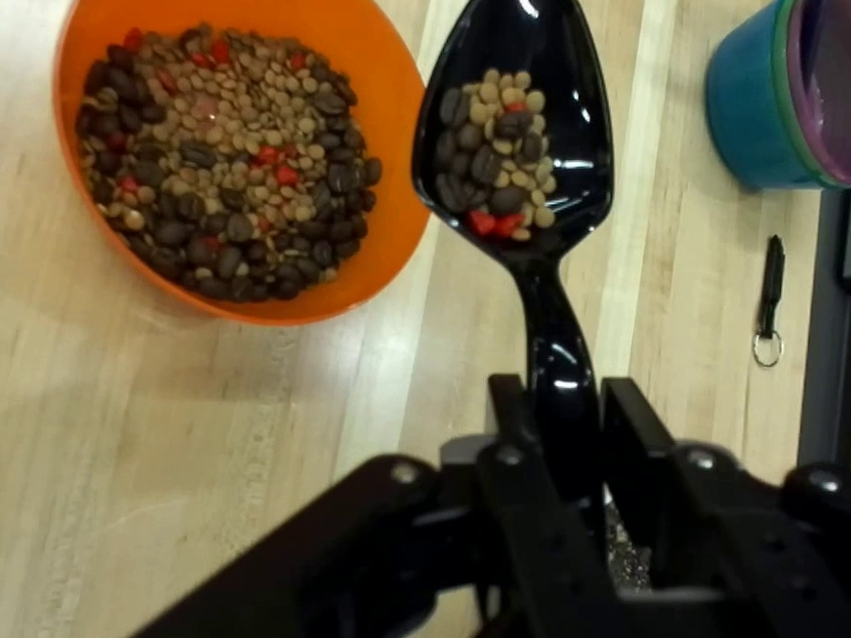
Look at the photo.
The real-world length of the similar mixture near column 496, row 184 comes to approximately 39mm.
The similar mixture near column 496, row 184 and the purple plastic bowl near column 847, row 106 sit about 389mm from each other.
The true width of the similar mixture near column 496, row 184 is 27mm.
